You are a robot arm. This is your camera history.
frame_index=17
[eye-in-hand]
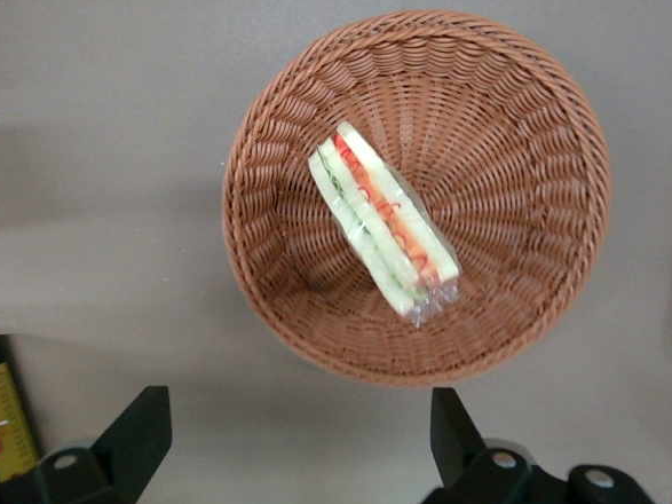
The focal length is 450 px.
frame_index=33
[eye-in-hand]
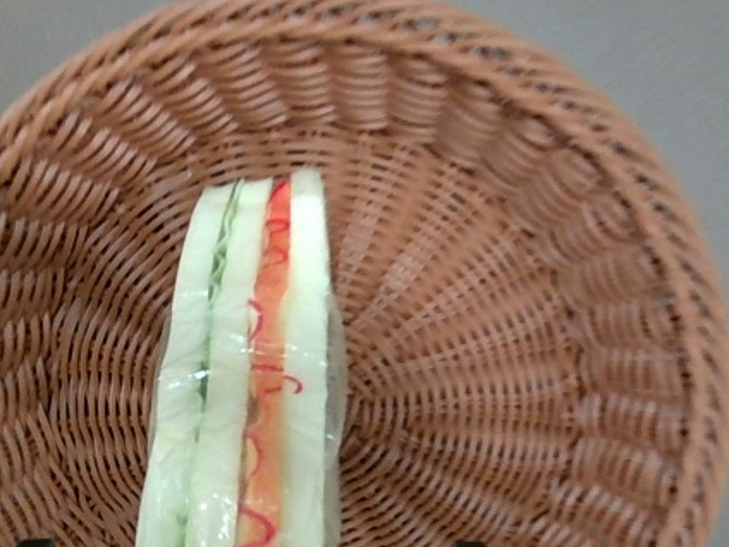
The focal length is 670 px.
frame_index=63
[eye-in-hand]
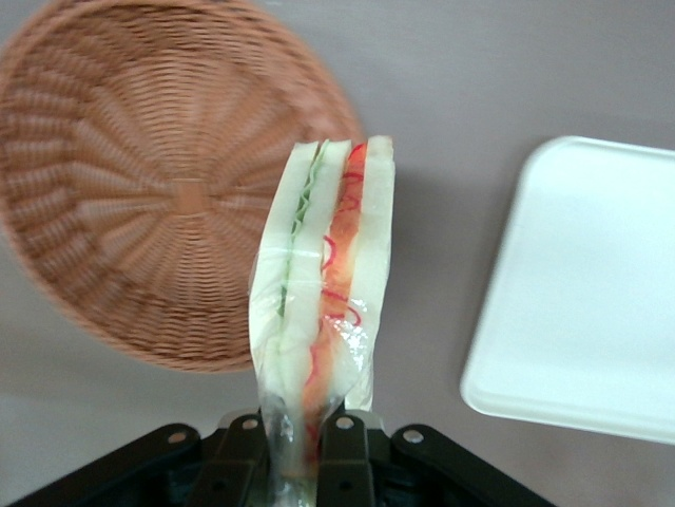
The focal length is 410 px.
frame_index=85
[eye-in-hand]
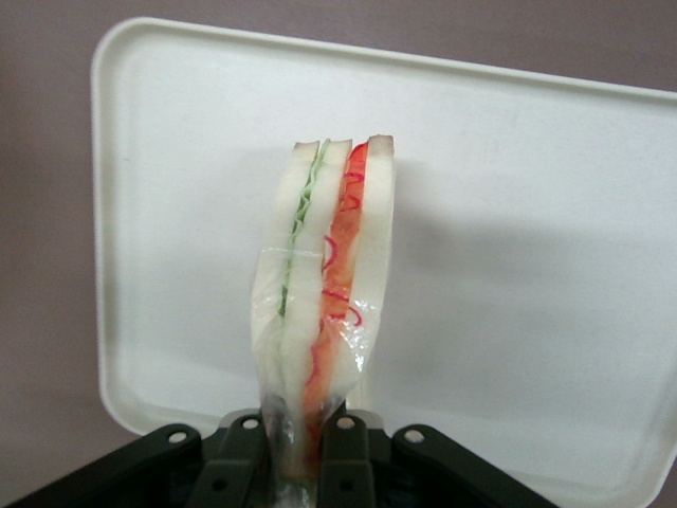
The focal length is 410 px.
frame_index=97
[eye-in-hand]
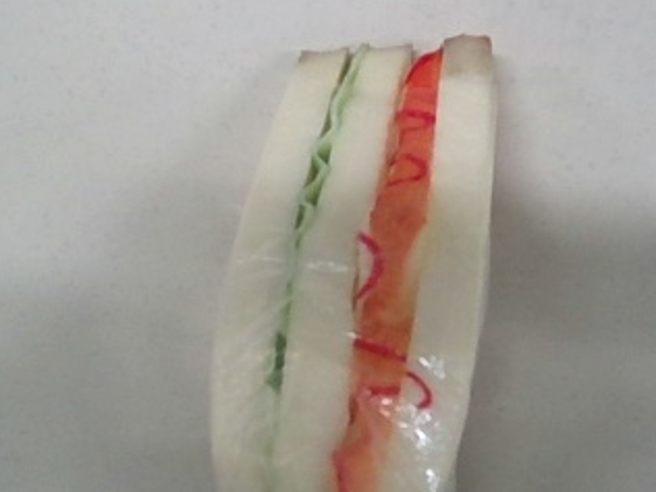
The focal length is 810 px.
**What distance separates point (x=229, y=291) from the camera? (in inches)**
5.7

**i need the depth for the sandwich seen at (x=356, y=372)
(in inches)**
5.1

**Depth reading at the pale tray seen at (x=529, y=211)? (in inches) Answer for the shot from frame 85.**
9.2

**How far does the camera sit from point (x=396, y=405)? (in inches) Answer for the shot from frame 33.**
10.7

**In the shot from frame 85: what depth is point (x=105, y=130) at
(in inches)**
9.5

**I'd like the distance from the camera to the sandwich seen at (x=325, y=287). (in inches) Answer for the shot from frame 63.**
5.6

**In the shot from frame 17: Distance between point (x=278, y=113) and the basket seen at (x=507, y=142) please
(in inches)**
7.2

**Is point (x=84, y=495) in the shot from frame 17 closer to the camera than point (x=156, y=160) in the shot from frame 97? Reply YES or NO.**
YES

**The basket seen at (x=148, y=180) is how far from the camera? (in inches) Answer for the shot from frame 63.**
13.3

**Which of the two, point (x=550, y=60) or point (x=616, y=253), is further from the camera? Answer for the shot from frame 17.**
point (x=616, y=253)

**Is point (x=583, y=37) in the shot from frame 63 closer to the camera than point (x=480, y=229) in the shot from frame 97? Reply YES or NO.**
NO

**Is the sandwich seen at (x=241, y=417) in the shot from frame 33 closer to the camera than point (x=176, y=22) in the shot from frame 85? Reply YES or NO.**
YES

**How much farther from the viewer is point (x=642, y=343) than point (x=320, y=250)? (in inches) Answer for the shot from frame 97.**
2.5

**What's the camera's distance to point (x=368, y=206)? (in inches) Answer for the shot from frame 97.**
5.9

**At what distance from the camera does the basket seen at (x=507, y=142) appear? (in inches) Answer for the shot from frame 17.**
14.0

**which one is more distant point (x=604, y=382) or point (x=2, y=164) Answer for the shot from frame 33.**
point (x=604, y=382)

